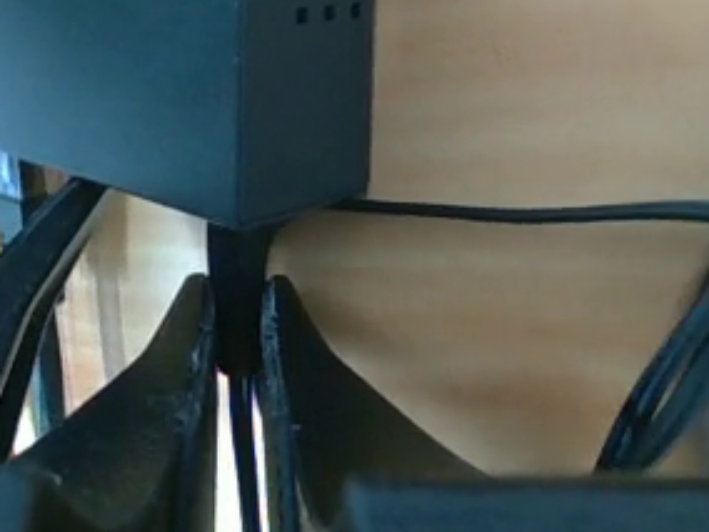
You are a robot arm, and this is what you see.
Range to the thin black plug at (240,258)? Report lengths in inches.
=> 5.3in
Range to the spot at (290,460)? Report lengths in inches.
=> 3.3in
Range to the spot at (503,470)? Report lengths in inches.
=> 5.2in
Range to the spot at (557,330)? Report lengths in inches.
=> 4.8in
